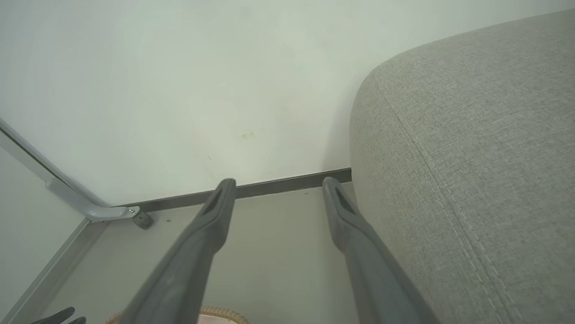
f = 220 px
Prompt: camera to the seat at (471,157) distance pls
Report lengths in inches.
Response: The picture puts the seat at (471,157) at a depth of 5.8 in.

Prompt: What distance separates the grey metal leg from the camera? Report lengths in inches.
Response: Relative to the camera, the grey metal leg sits at a depth of 27.3 in.

